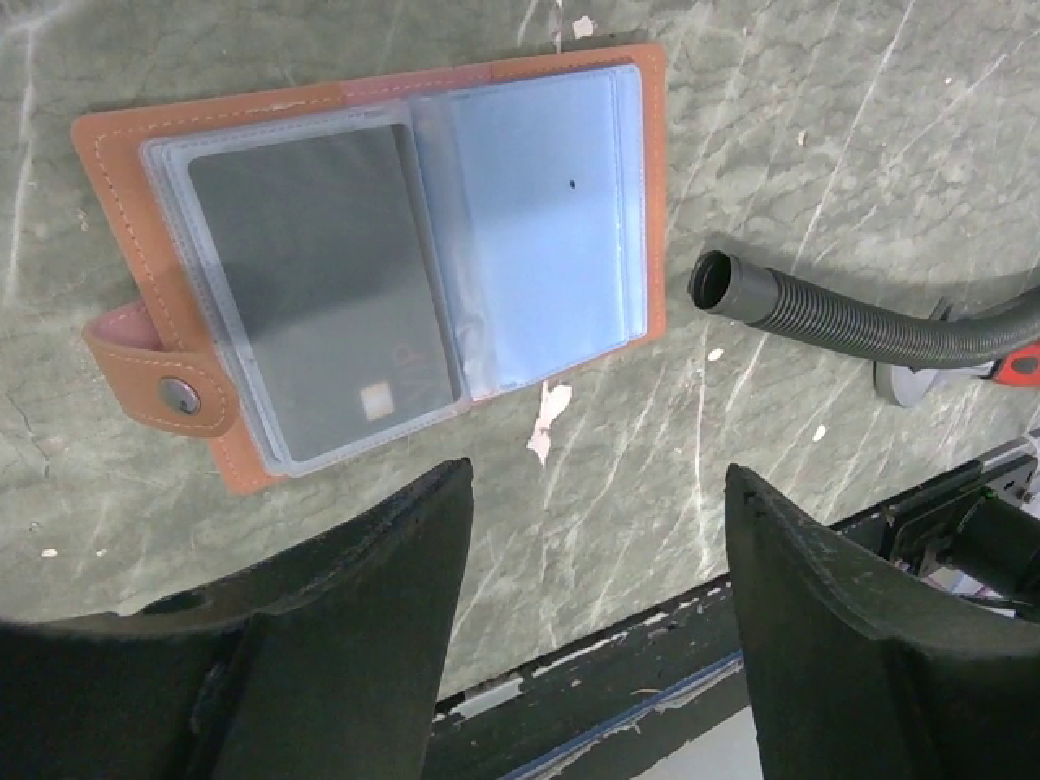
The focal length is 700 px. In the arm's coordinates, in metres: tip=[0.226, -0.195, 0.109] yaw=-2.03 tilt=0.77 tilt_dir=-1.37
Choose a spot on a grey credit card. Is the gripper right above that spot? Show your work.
Grey credit card: pixel (314, 210)
Going straight down, the gripper lands at: (429, 351)
Error right in the picture: about -0.026 m
Error up in the picture: about 0.046 m
Picture right, in the arm's axes = (cos(yaw), sin(yaw)) = (cos(-2.03), sin(-2.03)) = (-0.443, -0.896)
Picture up, in the arm's axes = (-sin(yaw), cos(yaw)) = (0.896, -0.443)
Move = error right * picture right + error up * picture up = -0.026 * (-0.443, -0.896) + 0.046 * (0.896, -0.443) = (0.053, 0.003) m
Goal = tip + move = (0.226, -0.195) + (0.053, 0.003) = (0.279, -0.192) m
Distance to move = sqrt(0.053^2 + 0.003^2) = 0.053 m
Lined up (within 0.02 m)? 0.053 >= 0.02, so no
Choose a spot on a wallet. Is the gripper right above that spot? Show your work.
Wallet: pixel (390, 231)
Going straight down, the gripper lands at: (429, 351)
Error right in the picture: about -0.007 m
Error up in the picture: about 0.038 m
Picture right, in the arm's axes = (cos(yaw), sin(yaw)) = (cos(-2.03), sin(-2.03)) = (-0.443, -0.896)
Picture up, in the arm's axes = (-sin(yaw), cos(yaw)) = (0.896, -0.443)
Move = error right * picture right + error up * picture up = -0.007 * (-0.443, -0.896) + 0.038 * (0.896, -0.443) = (0.037, -0.011) m
Goal = tip + move = (0.226, -0.195) + (0.037, -0.011) = (0.263, -0.206) m
Distance to move = sqrt(0.037^2 + (-0.011)^2) = 0.039 m
Lined up (within 0.02 m)? 0.039 >= 0.02, so no
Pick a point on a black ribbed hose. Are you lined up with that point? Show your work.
Black ribbed hose: pixel (740, 291)
Going straight down, the gripper lands at: (429, 351)
Error right in the picture: about 0.118 m
Error up in the picture: about 0.001 m
Picture right, in the arm's axes = (cos(yaw), sin(yaw)) = (cos(-2.03), sin(-2.03)) = (-0.443, -0.896)
Picture up, in the arm's axes = (-sin(yaw), cos(yaw)) = (0.896, -0.443)
Move = error right * picture right + error up * picture up = 0.118 * (-0.443, -0.896) + 0.001 * (0.896, -0.443) = (-0.051, -0.106) m
Goal = tip + move = (0.226, -0.195) + (-0.051, -0.106) = (0.175, -0.301) m
Distance to move = sqrt((-0.051)^2 + (-0.106)^2) = 0.118 m
Lined up (within 0.02 m)? 0.118 >= 0.02, so no
